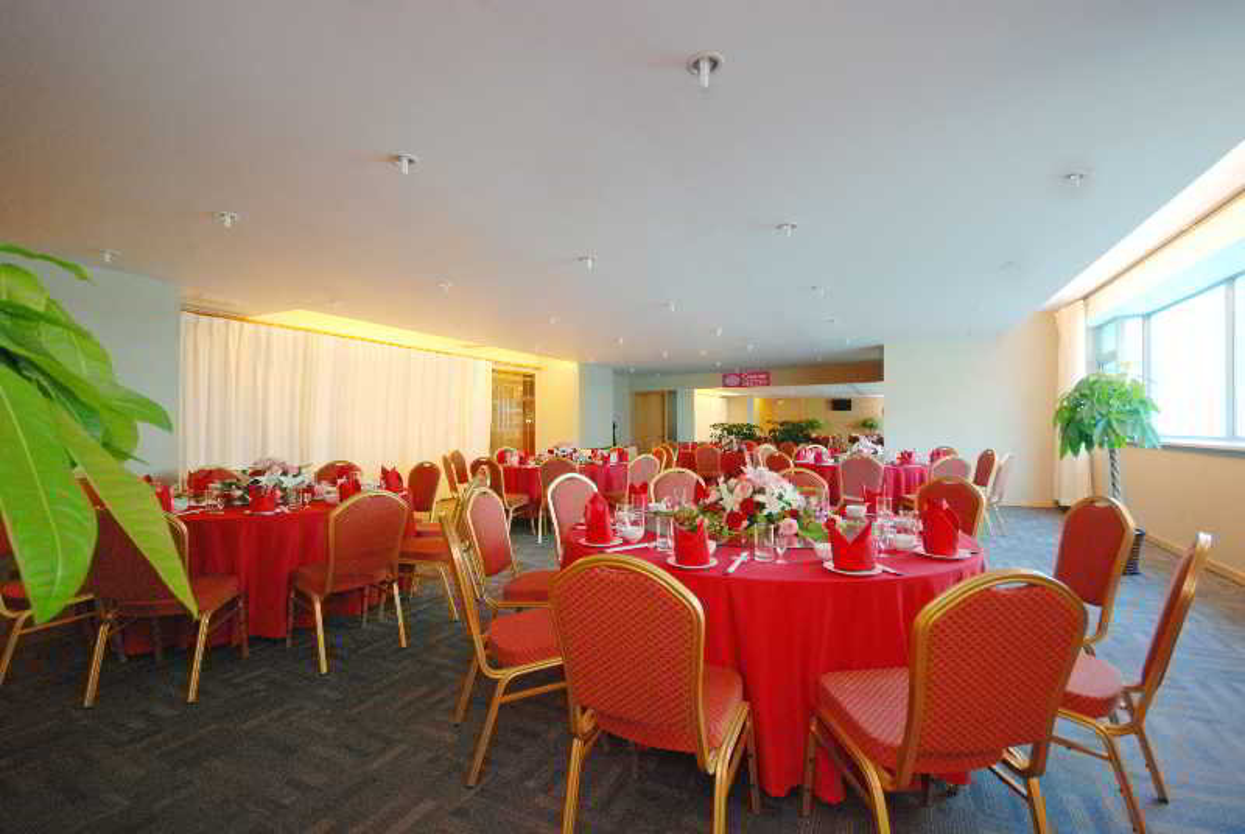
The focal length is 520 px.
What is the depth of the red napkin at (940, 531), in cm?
217.3
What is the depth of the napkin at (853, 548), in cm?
189.5
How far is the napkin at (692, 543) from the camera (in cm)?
202.0
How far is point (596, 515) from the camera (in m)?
2.26
